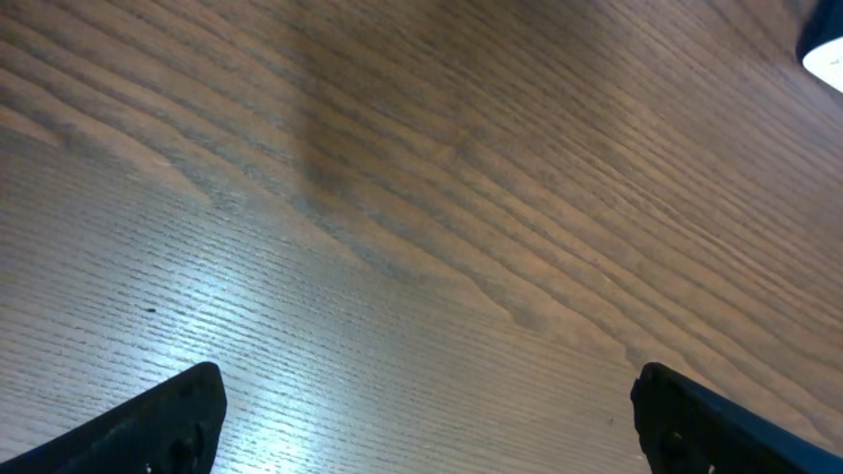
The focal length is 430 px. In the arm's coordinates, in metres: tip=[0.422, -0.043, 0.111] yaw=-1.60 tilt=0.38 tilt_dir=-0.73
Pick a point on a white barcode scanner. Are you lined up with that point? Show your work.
White barcode scanner: at (821, 41)
Spot straight below the gripper: (361, 267)
Offset right in the picture: about 0.246 m
Offset up in the picture: about 0.118 m
Picture right, in the arm's axes = (cos(yaw), sin(yaw)) = (cos(-1.60), sin(-1.60)) = (-0.029, -1.000)
Picture up, in the arm's axes = (-sin(yaw), cos(yaw)) = (1.000, -0.029)
Move = offset right * picture right + offset up * picture up = 0.246 * (-0.029, -1.000) + 0.118 * (1.000, -0.029) = (0.111, -0.249) m
New position = tip + move = (0.422, -0.043) + (0.111, -0.249) = (0.533, -0.292) m
Distance to move = sqrt(0.111^2 + (-0.249)^2) = 0.273 m
Lined up (within 0.02 m)? 0.273 >= 0.02, so no
